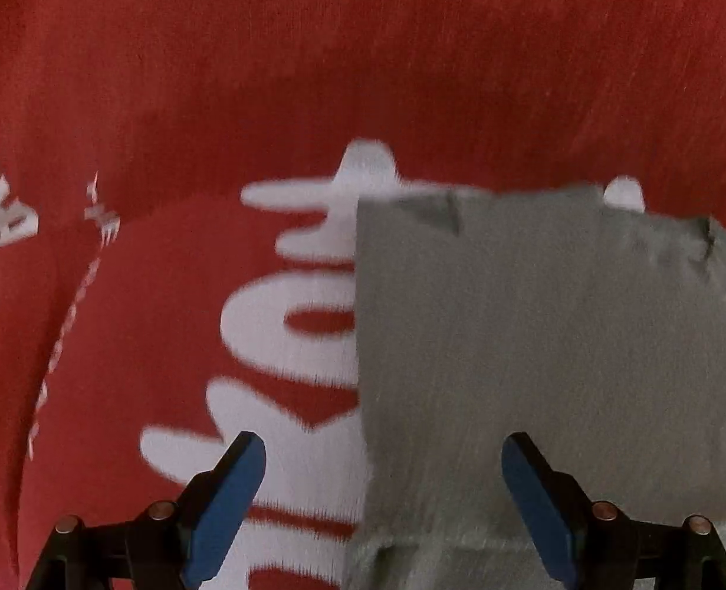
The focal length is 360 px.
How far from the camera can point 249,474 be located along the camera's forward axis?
9.5 centimetres

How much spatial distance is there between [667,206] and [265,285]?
0.293 metres

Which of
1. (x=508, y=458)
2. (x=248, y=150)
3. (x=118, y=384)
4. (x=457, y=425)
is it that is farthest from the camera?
(x=248, y=150)

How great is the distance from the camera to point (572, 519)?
0.060 m

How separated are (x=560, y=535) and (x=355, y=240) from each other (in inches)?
6.43

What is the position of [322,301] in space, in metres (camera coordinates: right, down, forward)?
(-0.021, 0.003, 0.188)

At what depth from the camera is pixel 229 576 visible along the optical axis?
0.116 metres

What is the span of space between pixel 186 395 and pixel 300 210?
132 mm

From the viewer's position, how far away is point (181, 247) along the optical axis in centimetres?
23.1

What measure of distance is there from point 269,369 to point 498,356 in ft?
0.354

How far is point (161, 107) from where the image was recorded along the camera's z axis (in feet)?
0.661

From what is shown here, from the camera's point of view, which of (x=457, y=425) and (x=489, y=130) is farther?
(x=489, y=130)

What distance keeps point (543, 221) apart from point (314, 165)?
14.9 cm

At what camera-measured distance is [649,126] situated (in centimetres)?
15.9

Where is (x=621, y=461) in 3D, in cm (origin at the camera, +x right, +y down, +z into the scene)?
(11.6, 7.2, 12.0)

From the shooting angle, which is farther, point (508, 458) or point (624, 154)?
point (624, 154)

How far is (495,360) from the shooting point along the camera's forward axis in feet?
0.495

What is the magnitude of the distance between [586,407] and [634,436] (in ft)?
0.103

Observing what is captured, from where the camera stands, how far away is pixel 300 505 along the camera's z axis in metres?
0.132

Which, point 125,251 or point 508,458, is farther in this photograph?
point 125,251

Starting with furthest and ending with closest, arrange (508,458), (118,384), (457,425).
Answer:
(118,384), (457,425), (508,458)

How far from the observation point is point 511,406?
140 mm

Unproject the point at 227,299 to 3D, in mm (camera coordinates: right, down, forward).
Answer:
(-78, 1, 198)
